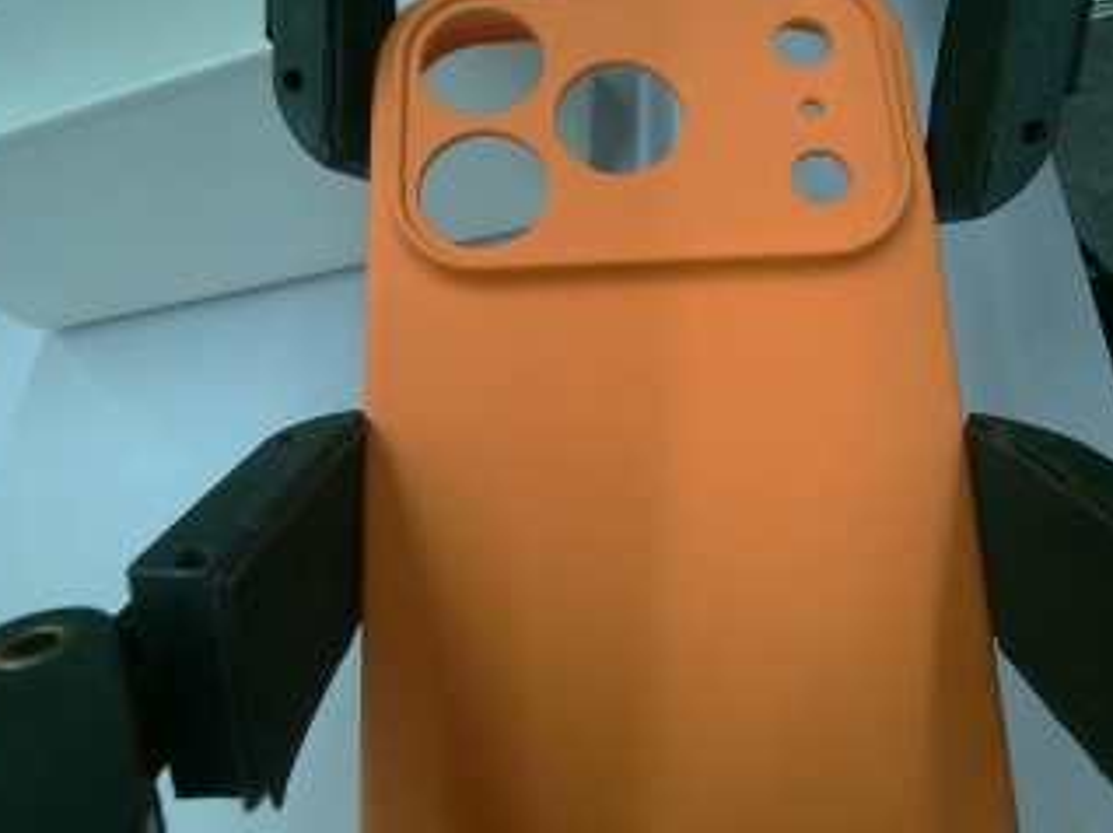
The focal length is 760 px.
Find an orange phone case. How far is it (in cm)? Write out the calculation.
Position in the image: (680, 649)
Endpoints: (369, 413), (960, 413)
Apparent span = 960 - 369 = 591 px
Real span: about 6.5 cm
Distance from the camera = focal length * real span / apparent span = 760 * 6.5 / 591 = 8.4 cm
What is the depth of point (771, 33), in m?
0.092
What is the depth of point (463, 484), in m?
0.082
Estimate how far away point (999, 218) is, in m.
0.209
